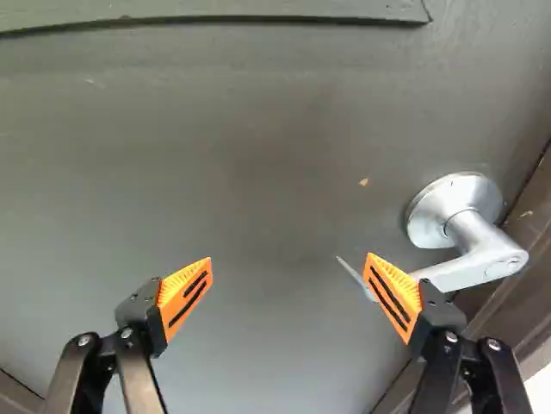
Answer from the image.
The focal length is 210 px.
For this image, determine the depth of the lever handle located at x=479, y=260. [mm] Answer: 145 mm
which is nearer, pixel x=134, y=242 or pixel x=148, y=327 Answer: Pixel x=148, y=327
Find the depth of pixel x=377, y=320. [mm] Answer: 293 mm
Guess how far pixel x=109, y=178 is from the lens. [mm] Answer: 195 mm
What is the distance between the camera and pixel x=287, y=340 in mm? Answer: 322 mm
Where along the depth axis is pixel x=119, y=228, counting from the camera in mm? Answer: 224 mm
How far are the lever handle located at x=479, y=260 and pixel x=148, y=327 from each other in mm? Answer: 217 mm
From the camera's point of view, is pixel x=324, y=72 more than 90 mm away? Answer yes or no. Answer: Yes
